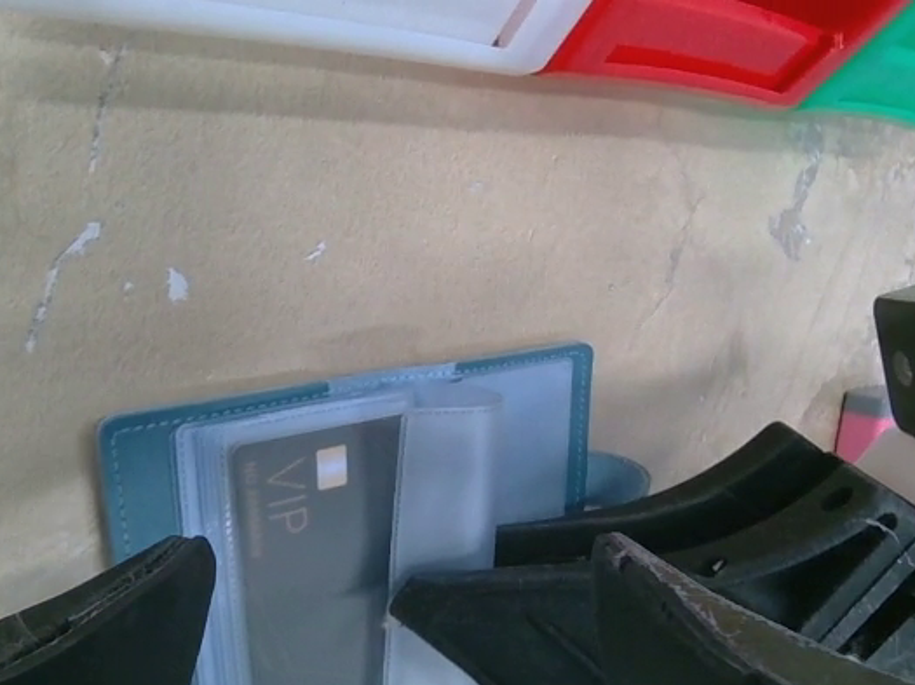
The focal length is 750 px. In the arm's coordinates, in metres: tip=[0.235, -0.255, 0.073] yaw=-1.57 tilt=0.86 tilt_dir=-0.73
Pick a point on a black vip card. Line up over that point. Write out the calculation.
Black vip card: at (314, 478)
Where the gripper would land: (285, 491)
Gap right in the picture ~ 0.008 m
Gap up in the picture ~ 0.002 m
Picture right, in the arm's axes = (cos(yaw), sin(yaw)) = (cos(-1.57), sin(-1.57)) = (0.001, -1.000)
Picture up, in the arm's axes = (-sin(yaw), cos(yaw)) = (1.000, 0.001)
Move = gap right * picture right + gap up * picture up = 0.008 * (0.001, -1.000) + 0.002 * (1.000, 0.001) = (0.002, -0.008) m
Goal = tip + move = (0.235, -0.255) + (0.002, -0.008) = (0.237, -0.263) m
Distance to move = sqrt(0.002**2 + (-0.008)**2) = 0.008 m
Lined up before moving (within 0.02 m)? 0.008 < 0.02, so yes
